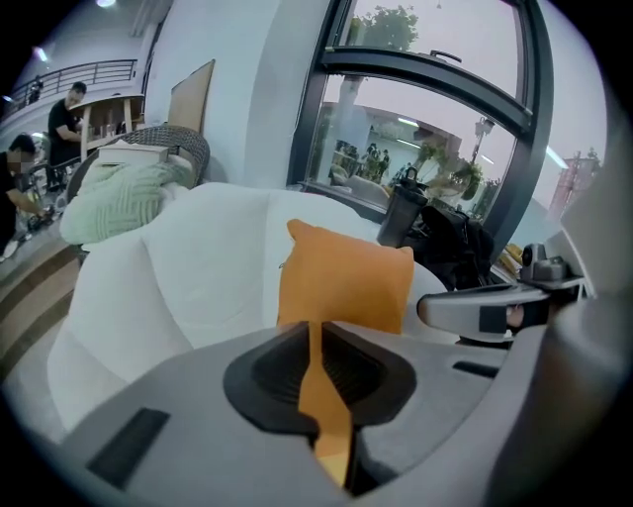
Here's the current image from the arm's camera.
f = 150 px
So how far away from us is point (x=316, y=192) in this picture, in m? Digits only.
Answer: 0.666
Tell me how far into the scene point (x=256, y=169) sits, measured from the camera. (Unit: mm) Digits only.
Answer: 487
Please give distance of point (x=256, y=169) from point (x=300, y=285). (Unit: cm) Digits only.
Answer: 51.4
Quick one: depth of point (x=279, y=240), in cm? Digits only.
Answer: 25.9
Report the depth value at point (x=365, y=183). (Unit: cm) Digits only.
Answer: 95.0
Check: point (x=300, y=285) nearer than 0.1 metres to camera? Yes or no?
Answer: no
